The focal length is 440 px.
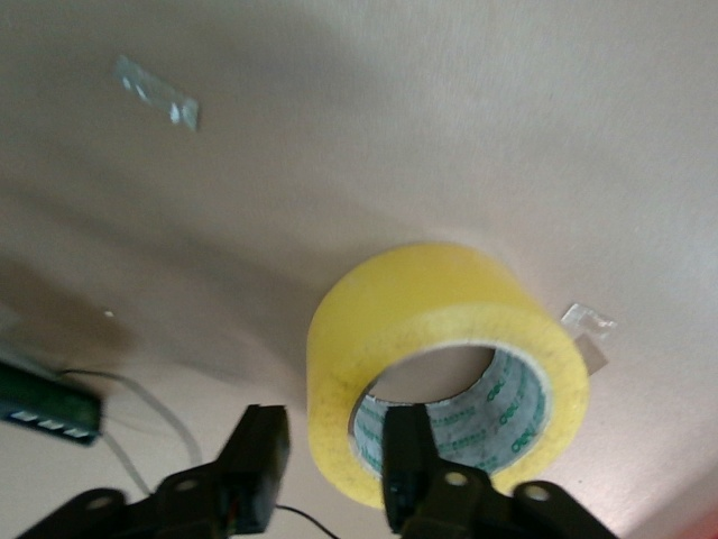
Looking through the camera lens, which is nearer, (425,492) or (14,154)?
(425,492)

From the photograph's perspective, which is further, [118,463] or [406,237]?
[118,463]

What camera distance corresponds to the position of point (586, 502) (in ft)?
0.947

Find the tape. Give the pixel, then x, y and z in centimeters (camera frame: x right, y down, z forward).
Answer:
[436, 337], at (2.4, 2.1, 14.3)

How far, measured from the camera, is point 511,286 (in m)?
0.165

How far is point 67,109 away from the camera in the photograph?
143 millimetres

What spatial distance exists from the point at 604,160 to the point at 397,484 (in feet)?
0.491

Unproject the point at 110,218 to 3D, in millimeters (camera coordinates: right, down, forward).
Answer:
(-94, -21, 162)

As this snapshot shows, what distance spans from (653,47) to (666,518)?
0.321 meters

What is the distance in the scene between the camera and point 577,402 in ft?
0.543

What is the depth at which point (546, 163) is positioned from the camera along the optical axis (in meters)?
0.173

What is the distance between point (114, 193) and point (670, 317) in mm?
262

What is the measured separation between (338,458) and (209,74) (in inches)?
5.65

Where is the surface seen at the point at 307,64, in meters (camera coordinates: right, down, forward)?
(-0.018, -0.071, 0.146)

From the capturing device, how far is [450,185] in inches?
6.79

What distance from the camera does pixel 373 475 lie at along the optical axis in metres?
0.171

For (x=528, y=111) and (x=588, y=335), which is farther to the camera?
(x=588, y=335)

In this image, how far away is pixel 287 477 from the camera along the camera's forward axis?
242 millimetres
